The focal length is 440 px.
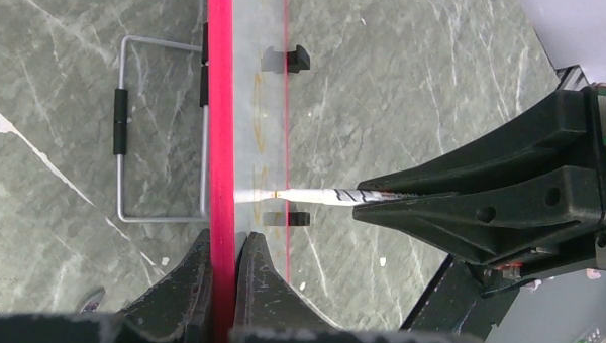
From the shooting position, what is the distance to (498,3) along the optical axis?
2.061ft

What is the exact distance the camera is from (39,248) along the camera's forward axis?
11.94 inches

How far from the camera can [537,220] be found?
0.628 ft

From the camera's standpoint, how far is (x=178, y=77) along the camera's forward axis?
372mm

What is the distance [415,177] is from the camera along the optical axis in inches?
9.82

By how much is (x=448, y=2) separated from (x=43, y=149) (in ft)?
1.627

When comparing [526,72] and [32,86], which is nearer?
[32,86]

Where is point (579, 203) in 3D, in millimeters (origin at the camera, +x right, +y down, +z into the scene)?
(105, 13, 179)

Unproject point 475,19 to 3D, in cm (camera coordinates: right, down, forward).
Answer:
(22.0, -19.6, 60.0)

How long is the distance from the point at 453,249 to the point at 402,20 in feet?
1.129

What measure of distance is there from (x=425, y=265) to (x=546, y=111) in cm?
35.7

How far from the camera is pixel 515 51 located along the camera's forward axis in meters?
0.644

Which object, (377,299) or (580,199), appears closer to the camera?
(580,199)

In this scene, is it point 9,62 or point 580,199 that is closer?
point 580,199

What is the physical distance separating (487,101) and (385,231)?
243 mm

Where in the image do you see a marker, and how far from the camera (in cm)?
(310, 195), 26.7 cm

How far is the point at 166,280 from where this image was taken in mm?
93

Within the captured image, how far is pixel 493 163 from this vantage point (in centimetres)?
22.0
